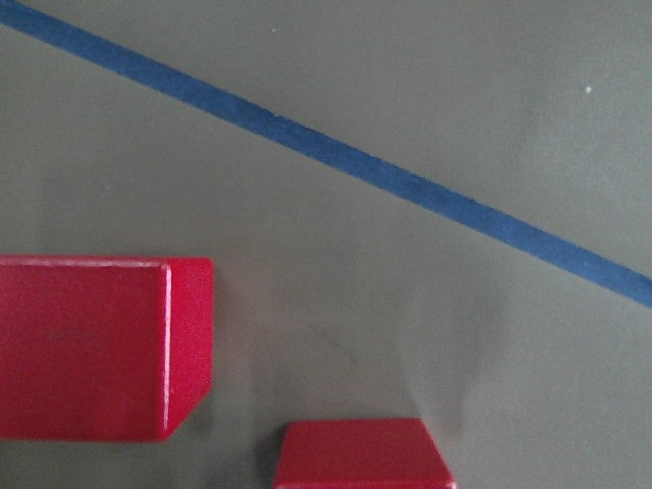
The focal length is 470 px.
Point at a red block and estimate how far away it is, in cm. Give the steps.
Pixel: (107, 335)
Edges: (104, 440), (106, 257)
Apparent size = sqrt((106 - 104)^2 + (440 - 257)^2) = 183 px
Real size ≈ 5.0 cm
Distance = focal length * real size / apparent size = 470 * 5.0 / 183 = 12.8 cm
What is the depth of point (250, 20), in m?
0.178
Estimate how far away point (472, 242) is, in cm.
17.6
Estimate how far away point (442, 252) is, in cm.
17.6
